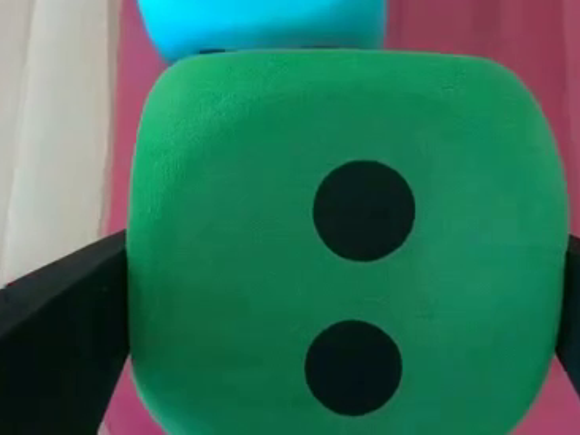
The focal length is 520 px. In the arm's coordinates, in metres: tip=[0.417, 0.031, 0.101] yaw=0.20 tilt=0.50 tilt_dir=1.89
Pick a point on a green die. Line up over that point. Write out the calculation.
Green die: at (346, 234)
Going straight down, the gripper lands at: (340, 243)
Gap right in the image: about 0.000 m
Gap up in the image: about 0.002 m
Image right, in the arm's axes = (cos(yaw), sin(yaw)) = (cos(0.20), sin(0.20)) = (0.980, 0.199)
Image up, in the arm's axes = (-sin(yaw), cos(yaw)) = (-0.199, 0.980)
Move = gap right * image right + gap up * image up = 0.000 * (0.980, 0.199) + 0.002 * (-0.199, 0.980) = (0.000, 0.002) m
Goal = tip + move = (0.417, 0.031) + (0.000, 0.002) = (0.417, 0.033) m
Length of the move = sqrt(0.000^2 + 0.002^2) = 0.002 m
Lined up already (within 0.02 m)? 0.002 < 0.02, so yes
